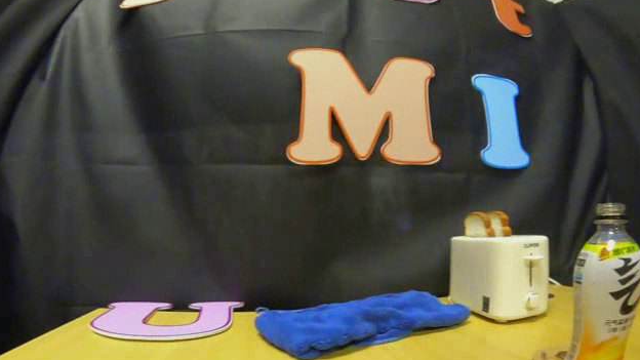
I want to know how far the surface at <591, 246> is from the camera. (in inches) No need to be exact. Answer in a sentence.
The surface at <591, 246> appears at a camera distance of 8 inches.
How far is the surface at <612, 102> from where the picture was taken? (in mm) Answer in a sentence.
Seen from the camera, the surface at <612, 102> lies at a depth of 788 millimetres.
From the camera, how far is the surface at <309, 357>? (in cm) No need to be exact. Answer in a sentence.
The surface at <309, 357> has a depth from the camera of 37 centimetres.
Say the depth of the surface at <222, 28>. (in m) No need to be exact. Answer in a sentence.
Looking through the camera, the surface at <222, 28> is about 0.75 metres away.
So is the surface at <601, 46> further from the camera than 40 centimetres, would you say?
Yes
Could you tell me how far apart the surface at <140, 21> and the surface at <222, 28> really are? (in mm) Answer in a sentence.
In the real scene, the surface at <140, 21> and the surface at <222, 28> are separated by 276 millimetres, point to point.
